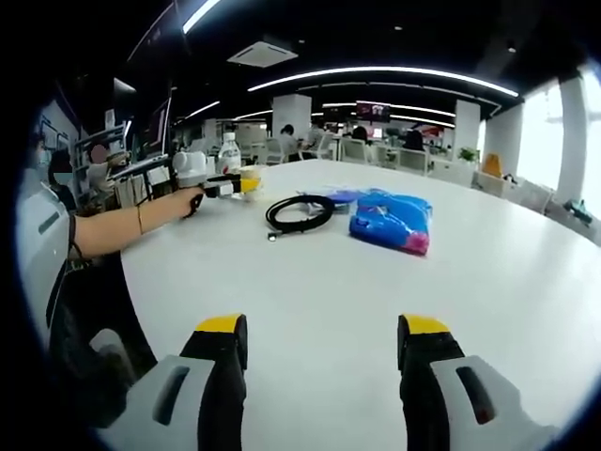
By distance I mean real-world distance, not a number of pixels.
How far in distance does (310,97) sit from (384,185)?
521.6 cm

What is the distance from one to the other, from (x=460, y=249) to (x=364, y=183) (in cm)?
45.1

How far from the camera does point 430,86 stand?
3.241 metres

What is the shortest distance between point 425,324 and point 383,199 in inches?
10.19

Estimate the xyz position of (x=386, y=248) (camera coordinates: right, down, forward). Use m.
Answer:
(0.106, 0.031, 0.300)

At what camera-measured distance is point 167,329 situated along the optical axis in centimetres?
14.0

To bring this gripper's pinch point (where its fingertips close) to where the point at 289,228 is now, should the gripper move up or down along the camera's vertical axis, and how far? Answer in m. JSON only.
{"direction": "up", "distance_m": 0.056}

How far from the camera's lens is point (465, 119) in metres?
3.263

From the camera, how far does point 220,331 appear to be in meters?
0.080

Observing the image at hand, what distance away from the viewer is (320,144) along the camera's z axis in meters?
2.885

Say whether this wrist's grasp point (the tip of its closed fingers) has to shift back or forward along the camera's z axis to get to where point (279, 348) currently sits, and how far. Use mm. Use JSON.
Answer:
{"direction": "forward", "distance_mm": 20}

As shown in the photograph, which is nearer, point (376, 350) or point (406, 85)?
point (376, 350)

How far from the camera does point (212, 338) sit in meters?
0.073

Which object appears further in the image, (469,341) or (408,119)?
(408,119)

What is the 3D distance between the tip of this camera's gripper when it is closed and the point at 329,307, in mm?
72

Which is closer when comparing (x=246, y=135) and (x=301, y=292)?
(x=301, y=292)

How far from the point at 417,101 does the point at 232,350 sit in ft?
19.178

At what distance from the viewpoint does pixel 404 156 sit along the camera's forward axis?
2.391 metres

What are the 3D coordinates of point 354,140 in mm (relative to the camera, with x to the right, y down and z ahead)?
(493, -1237, 2564)

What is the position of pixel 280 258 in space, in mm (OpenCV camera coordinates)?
(-54, 41, 269)

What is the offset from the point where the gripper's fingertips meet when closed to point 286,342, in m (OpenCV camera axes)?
(-0.040, 0.045, 0.026)

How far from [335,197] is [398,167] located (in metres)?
2.464

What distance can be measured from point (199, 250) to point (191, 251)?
16 millimetres

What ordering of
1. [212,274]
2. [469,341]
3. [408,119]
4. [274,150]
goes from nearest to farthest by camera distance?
[469,341] < [212,274] < [274,150] < [408,119]

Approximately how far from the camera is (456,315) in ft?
0.563

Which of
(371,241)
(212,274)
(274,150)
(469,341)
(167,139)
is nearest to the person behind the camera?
(469,341)

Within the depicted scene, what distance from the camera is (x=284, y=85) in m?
4.266
